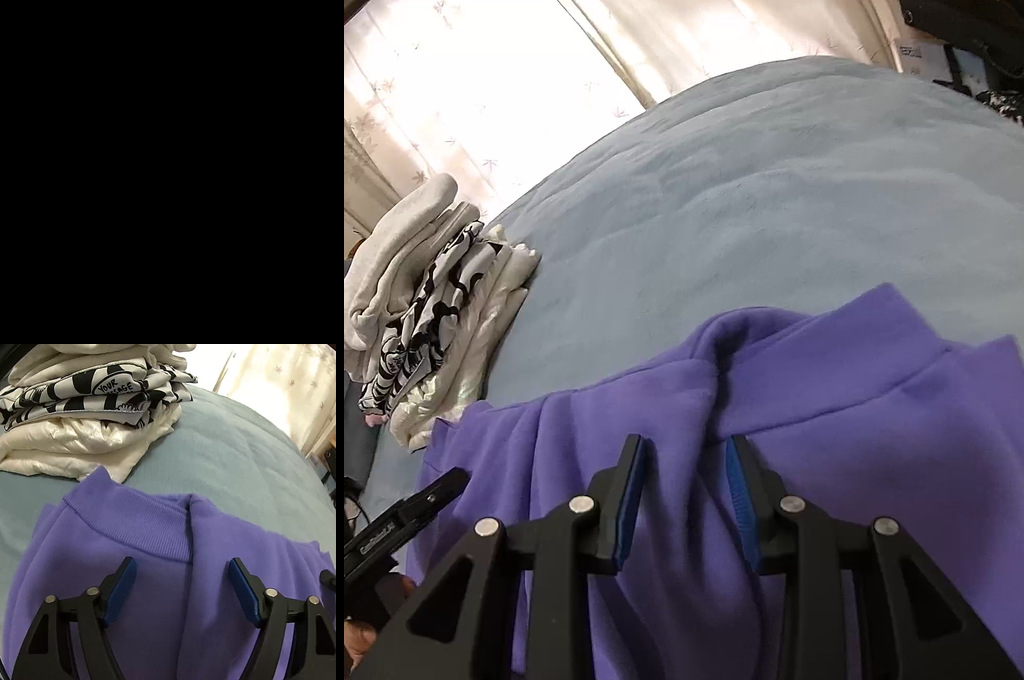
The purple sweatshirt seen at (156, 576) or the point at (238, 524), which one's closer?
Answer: purple sweatshirt seen at (156, 576)
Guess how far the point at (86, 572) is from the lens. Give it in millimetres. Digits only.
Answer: 98
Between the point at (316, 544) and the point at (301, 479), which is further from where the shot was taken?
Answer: point at (301, 479)
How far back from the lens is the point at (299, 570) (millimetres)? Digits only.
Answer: 117
